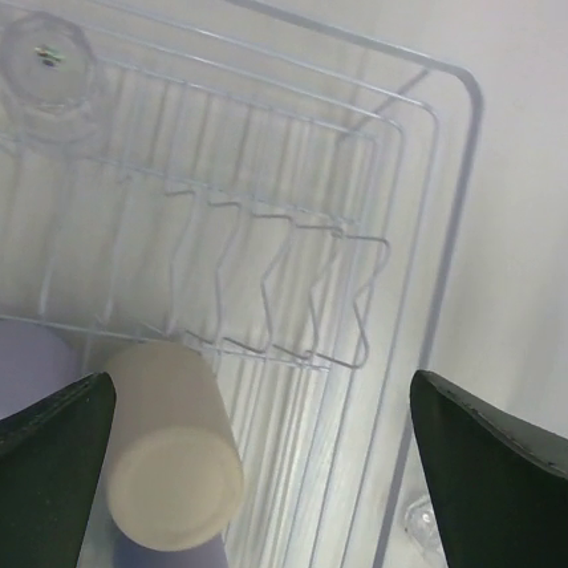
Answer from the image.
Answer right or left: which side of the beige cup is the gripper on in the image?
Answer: Right.
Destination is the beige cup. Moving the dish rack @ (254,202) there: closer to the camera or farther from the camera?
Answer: Closer.
